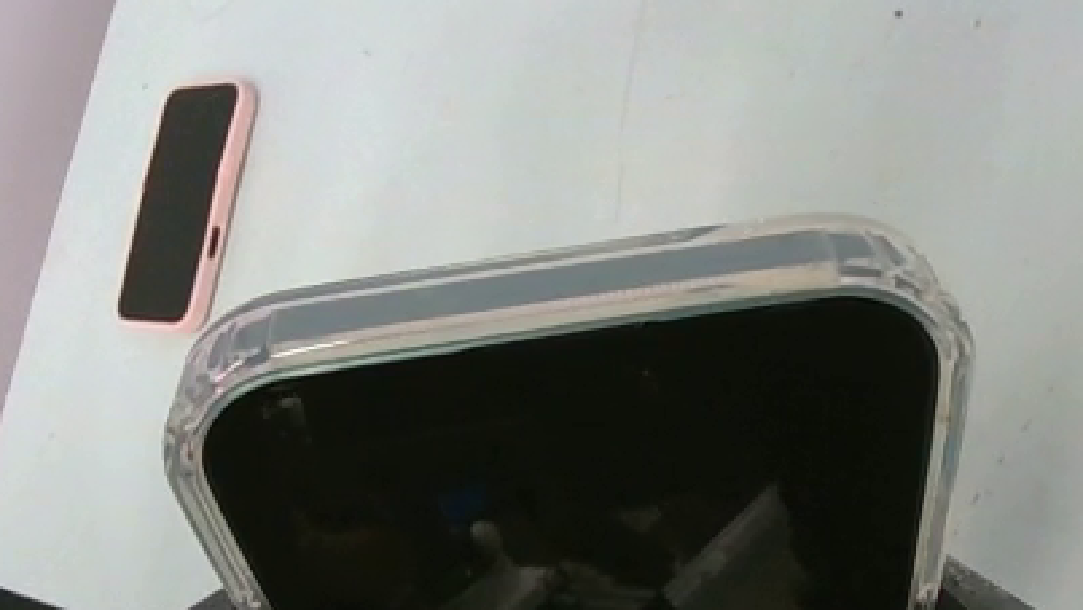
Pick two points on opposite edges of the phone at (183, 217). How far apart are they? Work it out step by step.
True size ≈ 14.7 cm
Endpoints: (160, 324), (214, 83)
Size in pixels = √((214 - 160)² + (324 - 83)²) = 247 px
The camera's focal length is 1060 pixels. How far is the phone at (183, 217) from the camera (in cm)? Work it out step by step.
Distance = focal length · true size / size in pixels = 1060 · 14.7 / 247 = 63.1 cm
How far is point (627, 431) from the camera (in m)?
0.106
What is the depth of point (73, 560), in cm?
62.5
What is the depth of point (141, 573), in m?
0.592
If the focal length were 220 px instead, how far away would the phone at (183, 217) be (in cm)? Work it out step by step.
Distance = focal length · true size / size in pixels = 220 · 14.7 / 247 = 13.1 cm
